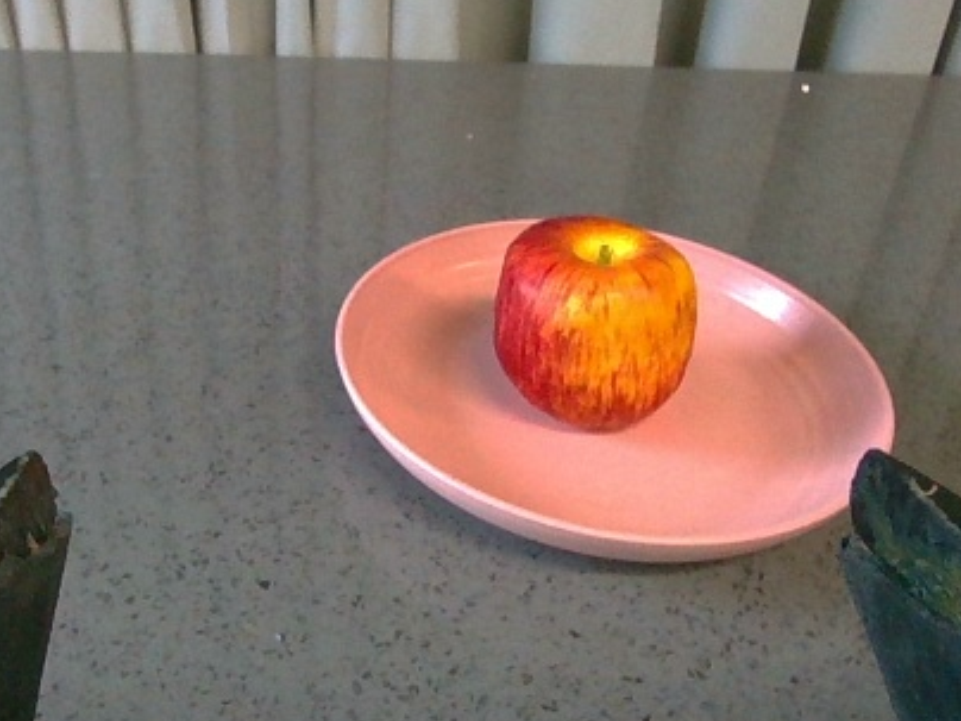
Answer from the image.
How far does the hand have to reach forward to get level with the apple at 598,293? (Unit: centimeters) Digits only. 18.4
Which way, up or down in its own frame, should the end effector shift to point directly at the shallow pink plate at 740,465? down
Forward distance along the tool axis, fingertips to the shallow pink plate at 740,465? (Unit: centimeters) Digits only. 17.0
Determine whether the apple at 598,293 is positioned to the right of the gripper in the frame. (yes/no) Yes
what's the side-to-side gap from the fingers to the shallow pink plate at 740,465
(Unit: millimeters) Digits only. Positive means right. 125
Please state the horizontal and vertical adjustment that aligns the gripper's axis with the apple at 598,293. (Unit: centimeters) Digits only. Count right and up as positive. [7.1, -9.2]
